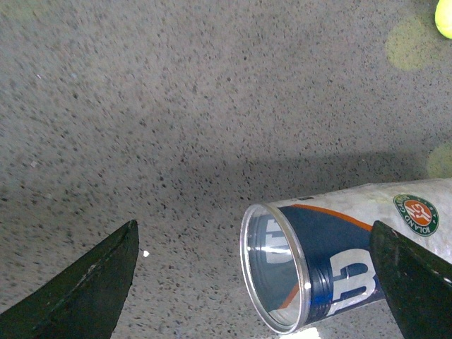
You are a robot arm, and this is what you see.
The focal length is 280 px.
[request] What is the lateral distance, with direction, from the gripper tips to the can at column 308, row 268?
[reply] 31 millimeters right, approximately.
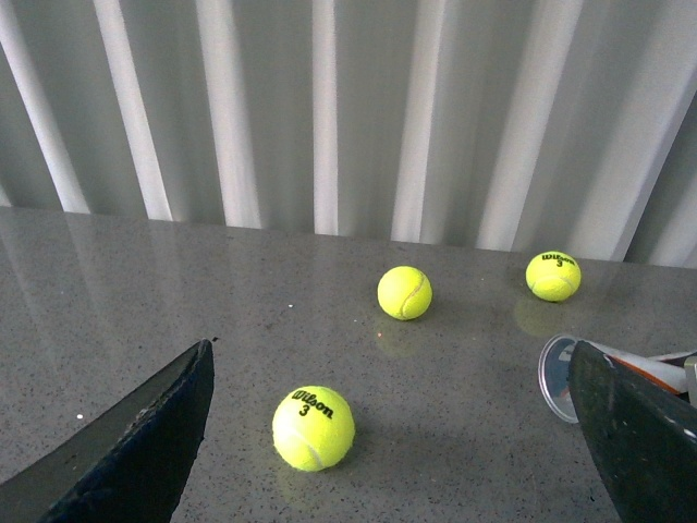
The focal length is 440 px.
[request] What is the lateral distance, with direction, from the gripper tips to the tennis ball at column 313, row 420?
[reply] 36 millimeters left, approximately.
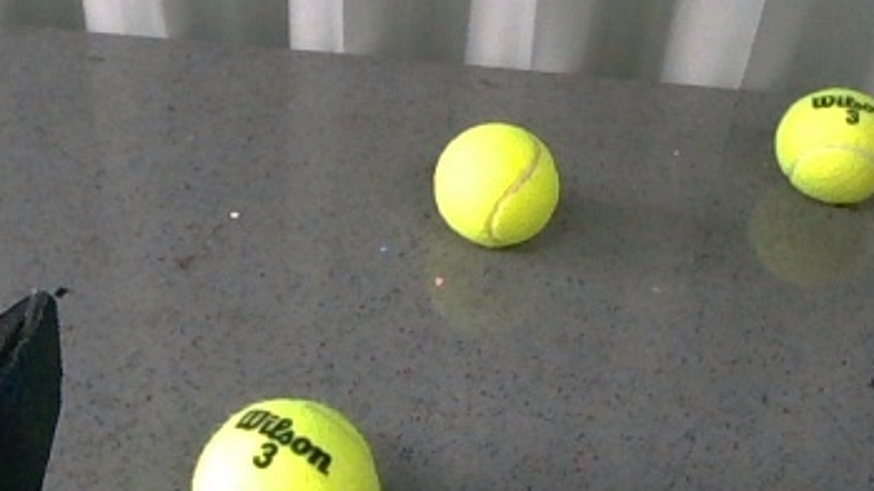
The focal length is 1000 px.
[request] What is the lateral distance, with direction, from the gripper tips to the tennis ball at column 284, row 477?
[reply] 38 millimeters left, approximately.
